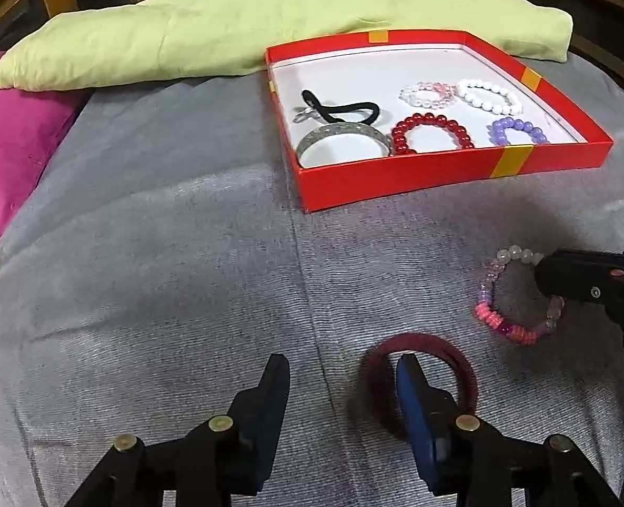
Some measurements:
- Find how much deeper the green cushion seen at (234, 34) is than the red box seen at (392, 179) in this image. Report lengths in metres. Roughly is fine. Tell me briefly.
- 0.13 m.
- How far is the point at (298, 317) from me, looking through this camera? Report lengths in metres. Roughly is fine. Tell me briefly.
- The camera is 0.15 m from the point at (298, 317).
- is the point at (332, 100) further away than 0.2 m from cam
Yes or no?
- yes
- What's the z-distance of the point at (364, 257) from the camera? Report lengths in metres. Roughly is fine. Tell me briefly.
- Around 0.17 m.
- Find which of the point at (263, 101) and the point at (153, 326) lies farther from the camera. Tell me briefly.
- the point at (263, 101)
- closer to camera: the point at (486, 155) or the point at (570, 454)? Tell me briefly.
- The point at (570, 454) is the nearer one.
